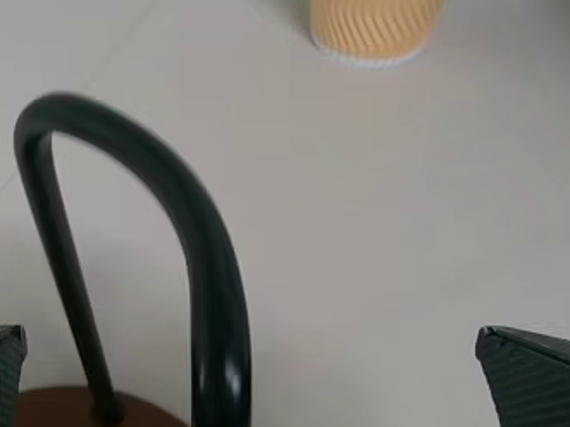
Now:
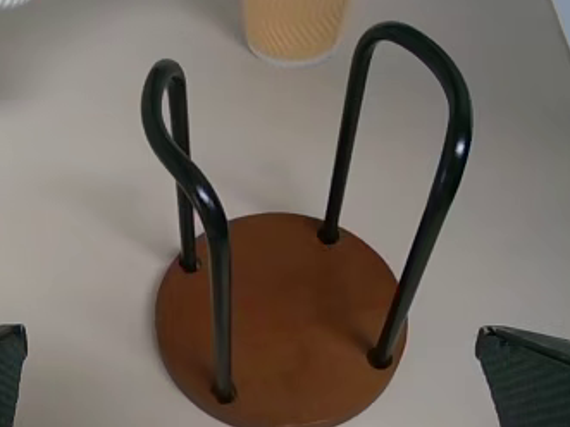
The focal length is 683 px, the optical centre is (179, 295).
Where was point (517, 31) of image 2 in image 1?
out of view
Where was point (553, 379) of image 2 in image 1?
on the gripper
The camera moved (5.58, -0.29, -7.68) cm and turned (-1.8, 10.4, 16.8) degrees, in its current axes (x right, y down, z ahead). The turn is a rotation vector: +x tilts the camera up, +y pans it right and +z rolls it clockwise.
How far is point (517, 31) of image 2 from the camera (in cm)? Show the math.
Same point in image 1: out of view, so can't triangulate
Estimated depth ≈ 38.5 cm
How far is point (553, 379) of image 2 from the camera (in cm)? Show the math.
Same point in image 1: it moves with the camera, so can't triangulate
Estimated depth ≈ 8.4 cm
